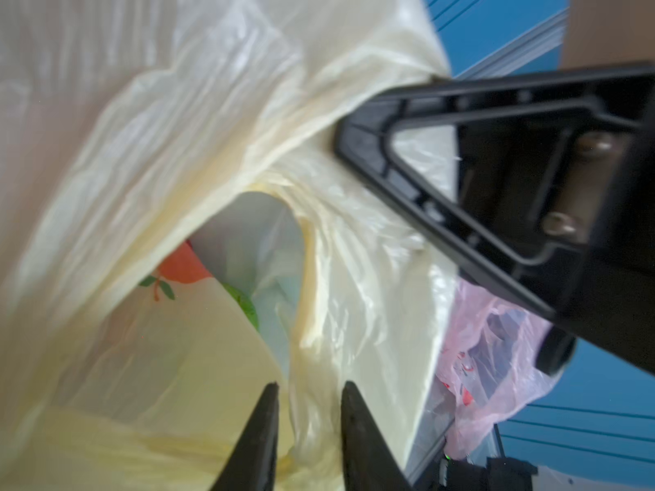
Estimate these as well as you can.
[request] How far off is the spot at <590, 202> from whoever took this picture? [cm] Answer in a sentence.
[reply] The range from the camera to the spot at <590, 202> is 8.5 cm.
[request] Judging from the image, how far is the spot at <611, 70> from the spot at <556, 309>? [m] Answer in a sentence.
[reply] As the crow flies, the spot at <611, 70> to the spot at <556, 309> is 0.065 m.
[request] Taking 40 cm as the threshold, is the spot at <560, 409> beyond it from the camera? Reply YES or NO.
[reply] YES
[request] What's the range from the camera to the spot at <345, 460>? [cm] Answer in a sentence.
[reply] Looking through the camera, the spot at <345, 460> is about 7.8 cm away.
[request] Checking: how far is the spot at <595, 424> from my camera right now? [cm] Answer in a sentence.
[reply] The depth of the spot at <595, 424> is 60.6 cm.
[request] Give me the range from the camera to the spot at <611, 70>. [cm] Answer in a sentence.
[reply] Looking through the camera, the spot at <611, 70> is about 7.6 cm away.
